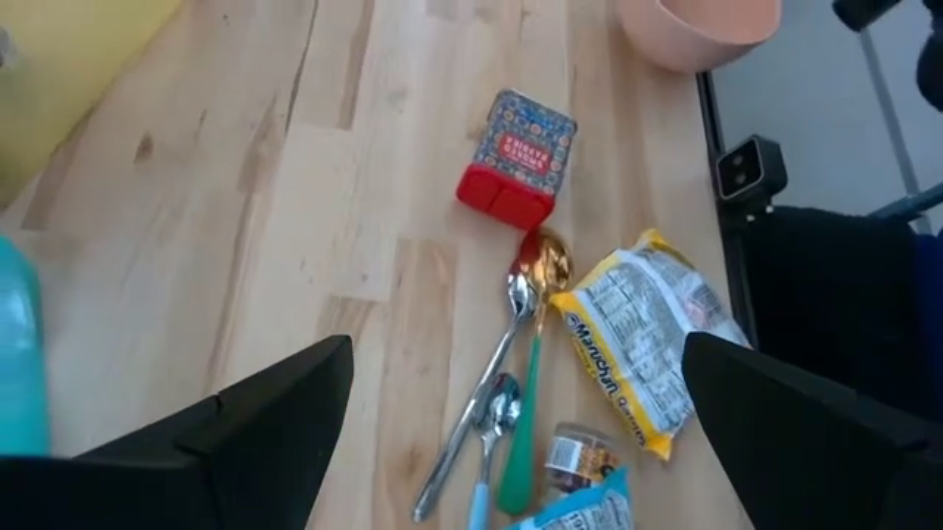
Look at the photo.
From what the wrist cam shows, up or down to be dead-on the red tin located at (516, 147)?
Answer:
Up
need to line the fingers up with the noodle packet located at (649, 346), which way, left or right?
Answer:
Right
Quick check: fingertips to the red tin located at (516, 147), along the approach axis, how far?
Answer:
0.248 m
